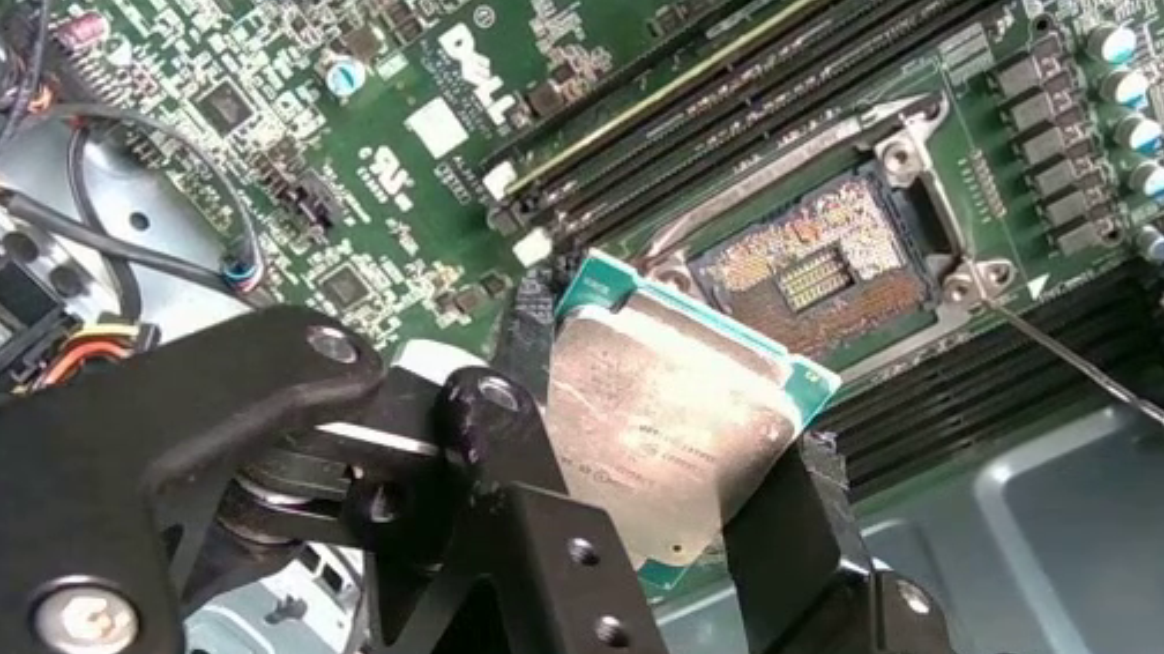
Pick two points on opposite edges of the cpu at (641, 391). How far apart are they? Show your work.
Real span ≈ 4.3 cm
Opposite edges: (555, 317), (754, 489)
Span in the image = √((754 - 555)² + (489 - 317)²) = 263 px
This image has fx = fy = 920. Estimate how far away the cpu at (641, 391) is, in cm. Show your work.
Depth = focal length × real span / span in the image = 920 × 4.3 / 263 = 15.0 cm
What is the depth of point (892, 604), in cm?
11.8
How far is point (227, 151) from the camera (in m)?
0.254
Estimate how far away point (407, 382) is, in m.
0.121
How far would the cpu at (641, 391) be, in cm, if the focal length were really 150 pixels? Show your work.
Depth = focal length × real span / span in the image = 150 × 4.3 / 263 = 2.5 cm
